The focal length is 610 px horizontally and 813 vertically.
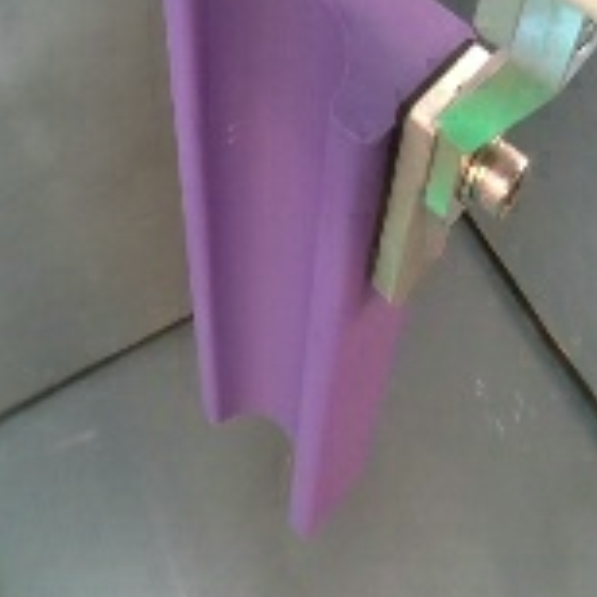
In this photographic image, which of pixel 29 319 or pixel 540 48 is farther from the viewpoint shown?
pixel 29 319

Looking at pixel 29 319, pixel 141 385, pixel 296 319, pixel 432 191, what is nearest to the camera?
pixel 432 191

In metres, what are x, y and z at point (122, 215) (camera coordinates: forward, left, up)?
(0.350, 0.103, 0.037)

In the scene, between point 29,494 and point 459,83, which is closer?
point 459,83

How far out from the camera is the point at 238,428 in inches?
13.96

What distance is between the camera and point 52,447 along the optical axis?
13.43 inches

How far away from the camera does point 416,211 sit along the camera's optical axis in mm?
122

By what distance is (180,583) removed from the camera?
12.42 inches

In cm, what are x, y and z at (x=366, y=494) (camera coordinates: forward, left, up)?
(34.4, -3.7, -8.2)

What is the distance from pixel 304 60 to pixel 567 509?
0.936 feet

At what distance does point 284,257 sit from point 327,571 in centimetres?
18.0

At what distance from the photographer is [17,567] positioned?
31.2 centimetres

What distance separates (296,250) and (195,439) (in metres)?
0.189

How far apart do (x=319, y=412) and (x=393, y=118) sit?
0.079 m

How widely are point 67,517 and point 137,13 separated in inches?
8.43

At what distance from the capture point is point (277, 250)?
18.8 centimetres

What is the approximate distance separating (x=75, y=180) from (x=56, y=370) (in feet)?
0.276

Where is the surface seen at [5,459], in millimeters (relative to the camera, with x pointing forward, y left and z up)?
(336, 166, -69)

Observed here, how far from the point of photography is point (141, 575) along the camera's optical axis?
0.316 m

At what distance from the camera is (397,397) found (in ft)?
1.216

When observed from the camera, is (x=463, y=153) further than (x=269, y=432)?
No

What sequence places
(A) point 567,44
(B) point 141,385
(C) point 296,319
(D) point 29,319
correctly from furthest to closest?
(B) point 141,385
(D) point 29,319
(C) point 296,319
(A) point 567,44

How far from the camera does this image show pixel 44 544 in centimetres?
31.8
